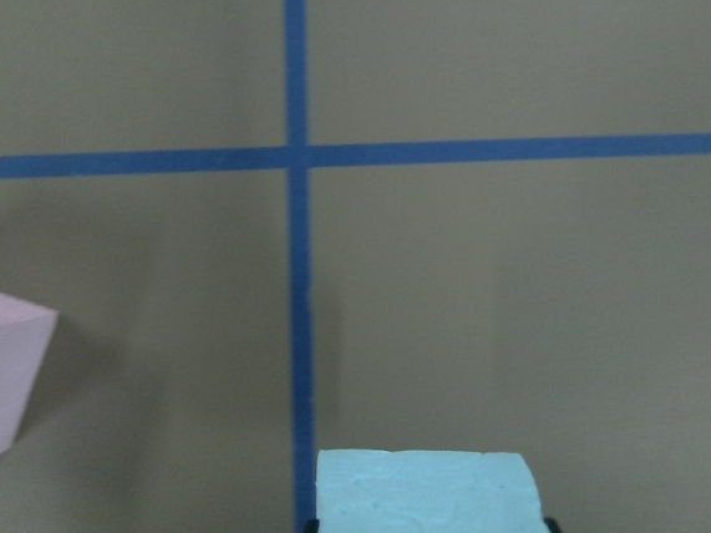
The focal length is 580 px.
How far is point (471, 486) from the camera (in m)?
0.167
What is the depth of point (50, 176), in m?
0.248
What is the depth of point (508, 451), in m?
0.259
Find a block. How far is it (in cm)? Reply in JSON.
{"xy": [381, 507], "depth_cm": 15.9}
